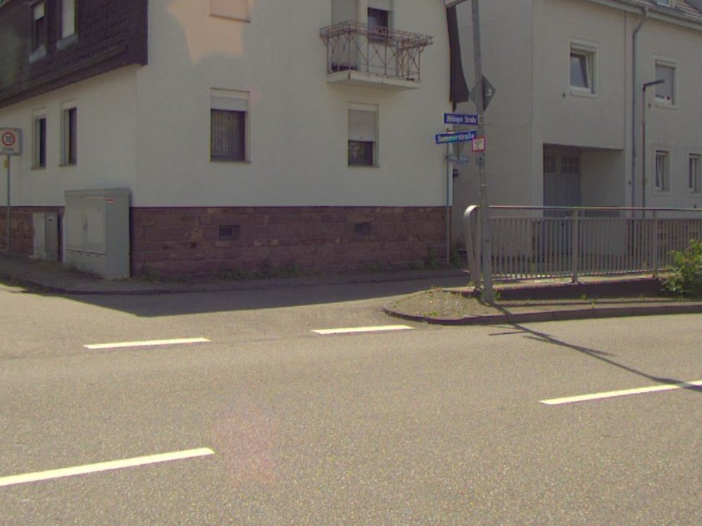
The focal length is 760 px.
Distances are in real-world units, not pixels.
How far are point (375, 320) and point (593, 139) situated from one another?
16732 mm

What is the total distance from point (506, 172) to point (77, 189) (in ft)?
42.0

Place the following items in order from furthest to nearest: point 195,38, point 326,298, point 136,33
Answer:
point 195,38 > point 136,33 > point 326,298

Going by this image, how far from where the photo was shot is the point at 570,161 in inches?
1044

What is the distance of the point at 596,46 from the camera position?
24461mm

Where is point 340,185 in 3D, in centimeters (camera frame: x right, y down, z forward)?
(-27, -174, 1766)

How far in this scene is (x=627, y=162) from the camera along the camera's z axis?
1013 inches

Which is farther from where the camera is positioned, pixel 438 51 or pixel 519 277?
pixel 438 51

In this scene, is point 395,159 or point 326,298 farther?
point 395,159

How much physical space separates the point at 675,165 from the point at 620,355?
2123 centimetres

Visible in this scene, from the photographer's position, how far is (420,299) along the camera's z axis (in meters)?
11.4

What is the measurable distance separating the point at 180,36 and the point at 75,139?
342 cm

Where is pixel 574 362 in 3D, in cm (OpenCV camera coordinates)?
(222, 96, 816)

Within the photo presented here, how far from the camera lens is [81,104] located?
15779 mm

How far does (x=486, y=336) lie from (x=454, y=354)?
1485 millimetres

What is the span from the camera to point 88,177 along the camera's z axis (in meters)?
15.6

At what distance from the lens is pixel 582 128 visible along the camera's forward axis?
2416cm

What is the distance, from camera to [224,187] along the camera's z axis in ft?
51.0

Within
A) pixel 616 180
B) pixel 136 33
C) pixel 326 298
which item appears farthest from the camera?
pixel 616 180

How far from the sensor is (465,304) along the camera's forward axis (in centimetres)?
1132

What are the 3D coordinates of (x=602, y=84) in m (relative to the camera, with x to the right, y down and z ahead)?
(7.77, -5.42, 24.72)

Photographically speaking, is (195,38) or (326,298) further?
(195,38)

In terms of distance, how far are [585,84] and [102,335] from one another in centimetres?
1996
